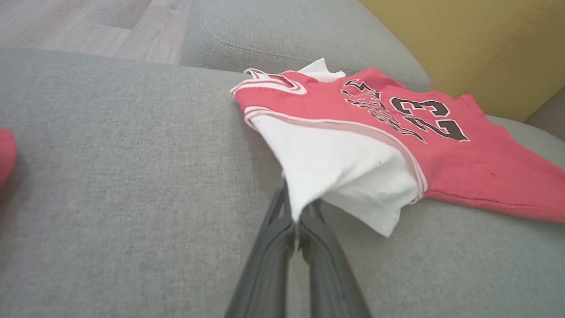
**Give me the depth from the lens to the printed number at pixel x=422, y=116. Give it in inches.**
11.2

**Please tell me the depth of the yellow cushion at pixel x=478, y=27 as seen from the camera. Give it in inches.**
19.8

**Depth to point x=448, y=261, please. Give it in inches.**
6.9

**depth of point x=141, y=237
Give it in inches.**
5.5

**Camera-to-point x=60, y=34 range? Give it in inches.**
33.1

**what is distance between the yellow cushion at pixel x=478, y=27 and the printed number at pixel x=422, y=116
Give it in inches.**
16.6

